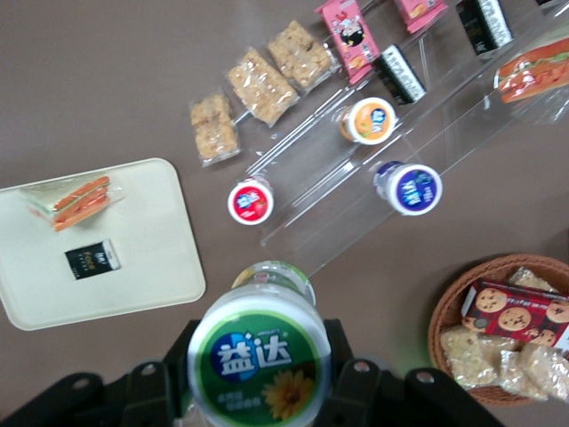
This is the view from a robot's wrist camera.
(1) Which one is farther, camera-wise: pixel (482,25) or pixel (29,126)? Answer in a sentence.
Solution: Pixel (29,126) sits farther back.
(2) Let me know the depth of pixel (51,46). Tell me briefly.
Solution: Somewhere near 547 mm.
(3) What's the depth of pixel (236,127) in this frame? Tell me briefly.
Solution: Somewhere near 563 mm.
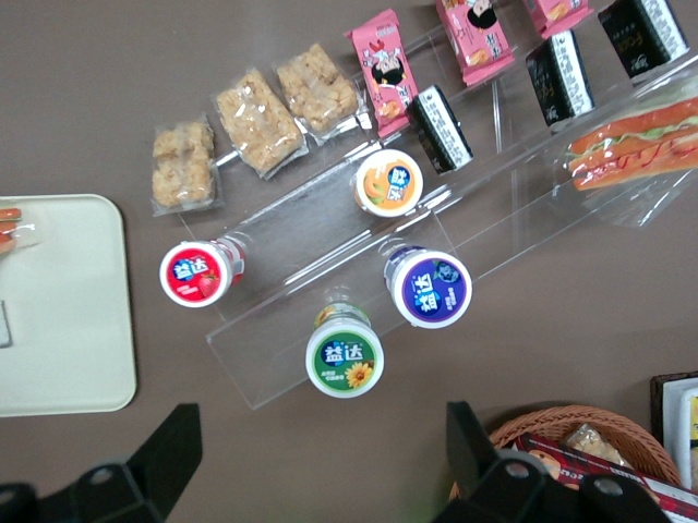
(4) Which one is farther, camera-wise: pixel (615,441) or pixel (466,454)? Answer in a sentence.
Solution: Pixel (615,441) sits farther back.
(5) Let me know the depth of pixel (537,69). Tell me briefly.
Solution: Somewhere near 395 mm.
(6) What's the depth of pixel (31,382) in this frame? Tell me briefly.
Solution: Somewhere near 514 mm.
